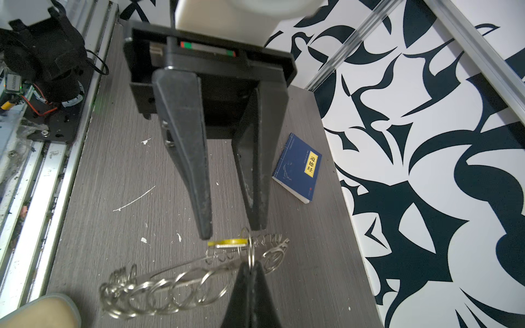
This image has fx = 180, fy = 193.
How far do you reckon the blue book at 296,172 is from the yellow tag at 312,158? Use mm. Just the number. 95
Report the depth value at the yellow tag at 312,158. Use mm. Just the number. 602
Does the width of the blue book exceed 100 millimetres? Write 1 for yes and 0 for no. 1
